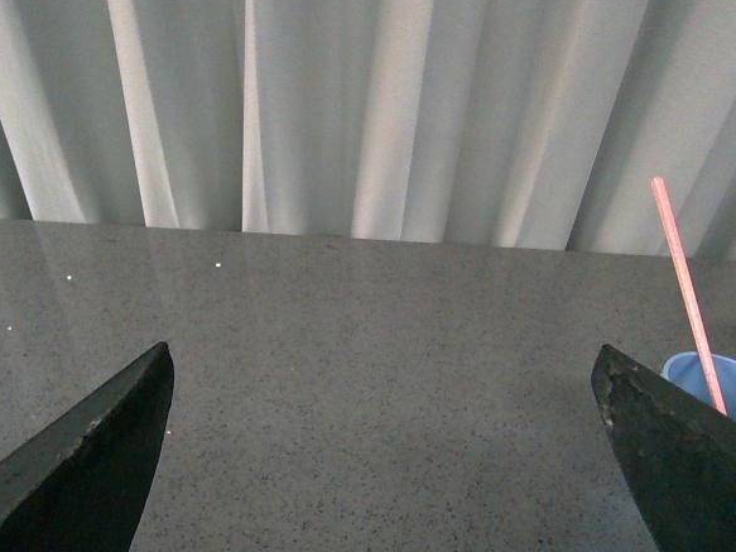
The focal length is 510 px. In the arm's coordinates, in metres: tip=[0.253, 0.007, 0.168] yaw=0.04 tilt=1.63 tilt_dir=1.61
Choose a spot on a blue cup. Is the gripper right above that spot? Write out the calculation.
Blue cup: at (683, 368)
Where the gripper would land: below the picture
Error right in the picture ≈ 0.245 m
Error up in the picture ≈ 0.198 m
Picture right, in the arm's axes = (cos(yaw), sin(yaw)) = (cos(0.04), sin(0.04)) = (0.999, 0.040)
Picture up, in the arm's axes = (-sin(yaw), cos(yaw)) = (-0.040, 0.999)
Move = error right · picture right + error up · picture up = 0.245 · (0.999, 0.040) + 0.198 · (-0.040, 0.999) = (0.237, 0.208) m
New position = tip + move = (0.253, 0.007) + (0.237, 0.208) = (0.490, 0.215) m
Length of the move = √(0.237² + 0.208²) = 0.315 m
Lined up (within 0.02 m)? 0.315 ≥ 0.02, so no
